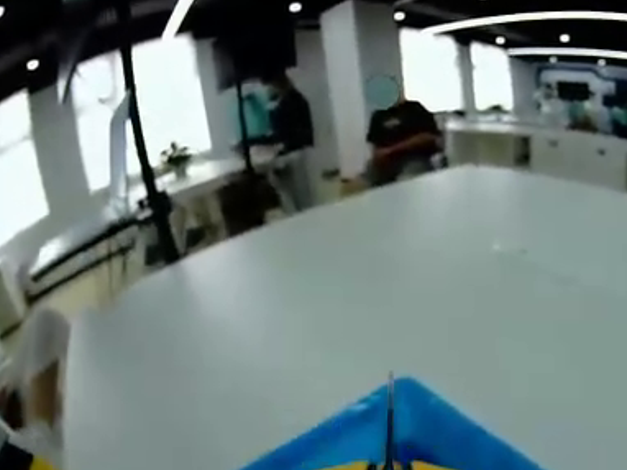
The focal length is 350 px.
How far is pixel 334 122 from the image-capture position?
13.257 ft

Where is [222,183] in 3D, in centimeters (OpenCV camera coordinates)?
(-55.7, -32.1, 205.2)

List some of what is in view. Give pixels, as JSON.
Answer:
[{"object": "tweezers", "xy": [389, 439]}]

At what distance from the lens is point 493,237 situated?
483 mm

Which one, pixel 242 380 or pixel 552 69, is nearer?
pixel 242 380

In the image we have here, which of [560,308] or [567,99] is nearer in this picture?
[560,308]

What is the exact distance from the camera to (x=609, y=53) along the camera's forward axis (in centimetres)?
321.3

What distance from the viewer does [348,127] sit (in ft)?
12.369

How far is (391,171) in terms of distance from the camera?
2166 mm

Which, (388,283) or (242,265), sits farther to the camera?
(242,265)

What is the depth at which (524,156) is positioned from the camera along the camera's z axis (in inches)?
95.76

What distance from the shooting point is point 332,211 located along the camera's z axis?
2.482ft

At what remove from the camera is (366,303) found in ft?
1.241

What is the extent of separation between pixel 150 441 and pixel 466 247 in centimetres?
46.3

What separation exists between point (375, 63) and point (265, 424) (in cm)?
383.7

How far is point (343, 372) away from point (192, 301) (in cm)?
28.2

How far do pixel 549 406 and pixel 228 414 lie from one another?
256mm

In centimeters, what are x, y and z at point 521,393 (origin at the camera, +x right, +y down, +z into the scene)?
(15.4, 11.7, 20.7)
